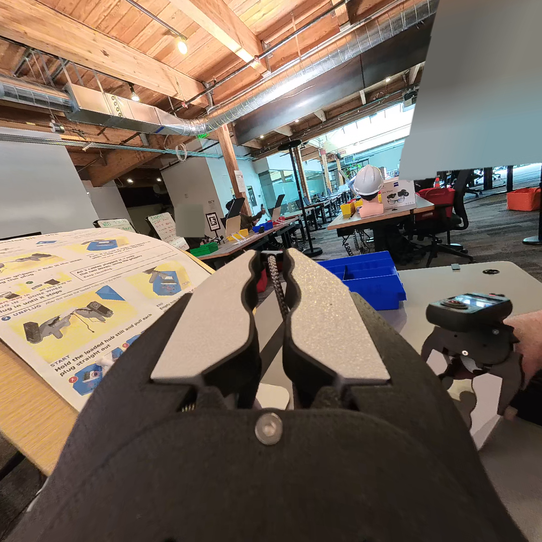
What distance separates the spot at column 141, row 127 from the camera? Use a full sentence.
The image puts the spot at column 141, row 127 at a depth of 11.0 ft.
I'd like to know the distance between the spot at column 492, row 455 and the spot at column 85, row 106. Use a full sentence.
Measured in 3D, the distance from the spot at column 492, row 455 to the spot at column 85, row 106 is 12.9 ft.
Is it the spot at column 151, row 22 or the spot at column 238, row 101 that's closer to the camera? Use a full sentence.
Between the spot at column 151, row 22 and the spot at column 238, row 101, the one closer to the camera is the spot at column 151, row 22.
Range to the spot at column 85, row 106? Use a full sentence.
Looking through the camera, the spot at column 85, row 106 is about 8.5 ft away.
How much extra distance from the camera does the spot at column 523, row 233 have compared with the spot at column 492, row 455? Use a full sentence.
With the spot at column 492, row 455 set to zero depth, the spot at column 523, row 233 sits at 7.9 ft.
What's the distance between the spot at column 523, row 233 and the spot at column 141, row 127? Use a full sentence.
In the real scene, the spot at column 523, row 233 and the spot at column 141, row 127 are separated by 17.1 ft, point to point.
